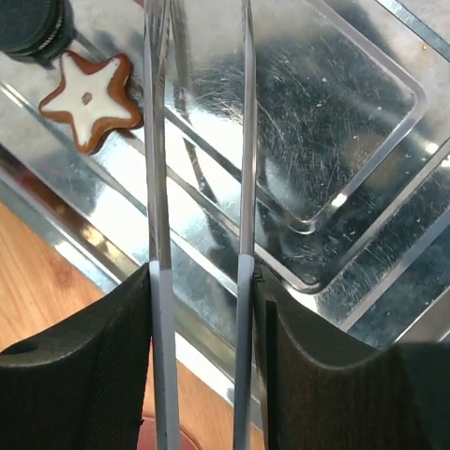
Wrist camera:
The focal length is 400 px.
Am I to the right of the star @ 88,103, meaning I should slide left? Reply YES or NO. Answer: YES
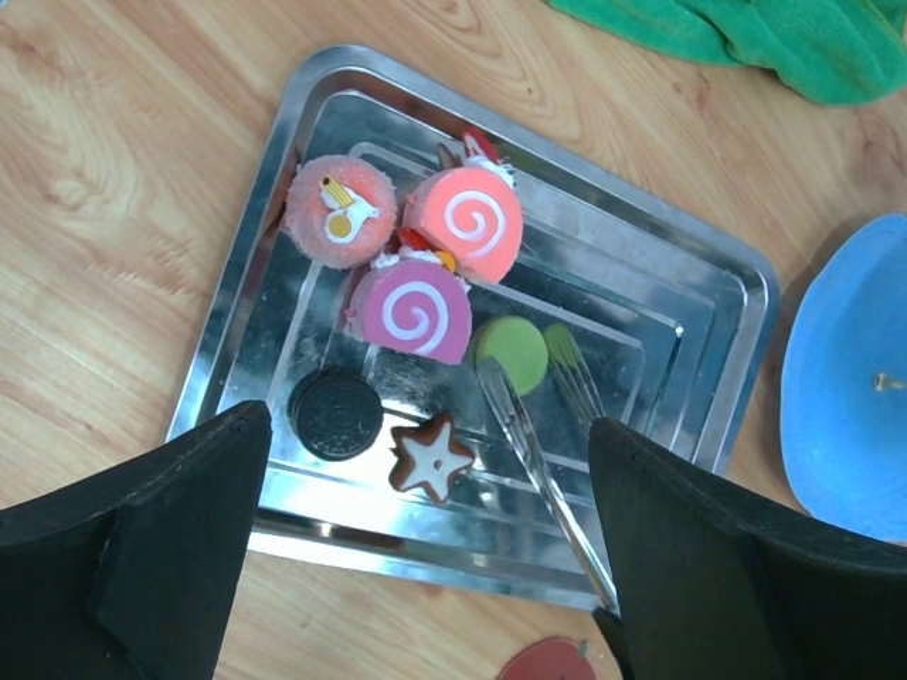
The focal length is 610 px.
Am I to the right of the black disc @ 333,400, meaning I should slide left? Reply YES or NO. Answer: YES
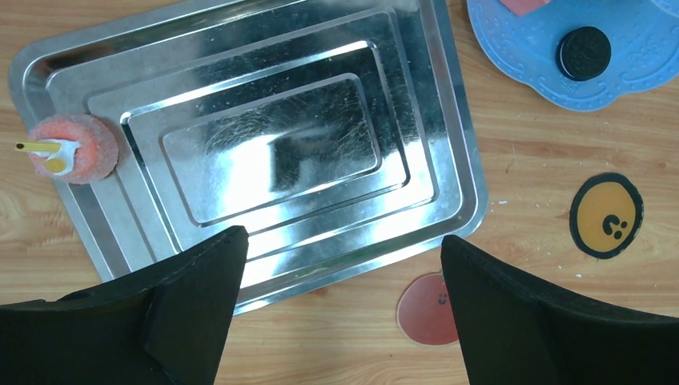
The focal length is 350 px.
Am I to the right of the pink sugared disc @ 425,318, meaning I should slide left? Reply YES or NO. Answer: NO
